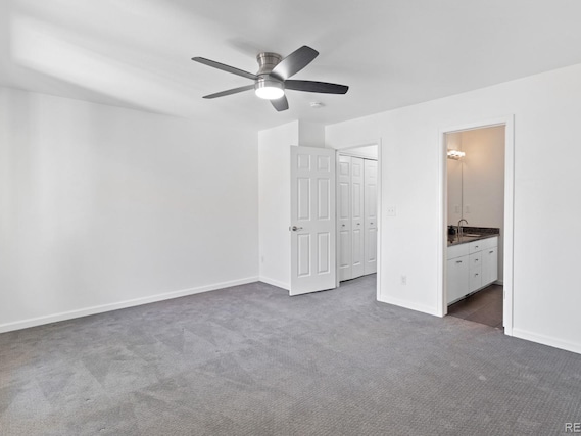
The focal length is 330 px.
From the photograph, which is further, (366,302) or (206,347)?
(366,302)

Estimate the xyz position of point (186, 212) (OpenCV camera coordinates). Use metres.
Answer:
(-1.48, -0.07, 4.74)

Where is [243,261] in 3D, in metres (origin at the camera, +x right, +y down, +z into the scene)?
(-0.75, 0.71, 5.32)

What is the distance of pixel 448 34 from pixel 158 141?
3.65 meters

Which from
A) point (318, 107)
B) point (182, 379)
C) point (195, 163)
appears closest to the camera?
point (182, 379)

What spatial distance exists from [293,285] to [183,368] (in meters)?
2.08

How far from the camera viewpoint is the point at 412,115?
3876 millimetres

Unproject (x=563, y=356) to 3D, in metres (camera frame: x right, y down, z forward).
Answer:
(2.29, 1.16, 2.65)

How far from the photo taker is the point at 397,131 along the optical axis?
4.03 metres

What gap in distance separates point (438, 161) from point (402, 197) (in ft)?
1.96

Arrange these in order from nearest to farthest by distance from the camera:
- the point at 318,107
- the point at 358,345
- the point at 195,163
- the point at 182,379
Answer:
the point at 182,379 < the point at 358,345 < the point at 318,107 < the point at 195,163

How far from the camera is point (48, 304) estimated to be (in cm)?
378

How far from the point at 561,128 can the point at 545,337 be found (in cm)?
188

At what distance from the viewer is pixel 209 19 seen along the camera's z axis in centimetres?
212

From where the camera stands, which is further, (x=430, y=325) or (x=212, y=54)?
(x=430, y=325)

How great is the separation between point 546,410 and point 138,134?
4.83 m

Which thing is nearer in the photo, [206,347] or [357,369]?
[357,369]

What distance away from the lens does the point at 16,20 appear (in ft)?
7.24

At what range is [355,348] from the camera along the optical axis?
2.91 meters

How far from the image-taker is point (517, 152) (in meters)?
3.02

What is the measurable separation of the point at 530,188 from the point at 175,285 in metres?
4.38

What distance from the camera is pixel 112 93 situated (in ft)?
11.8

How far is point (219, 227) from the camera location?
506 cm
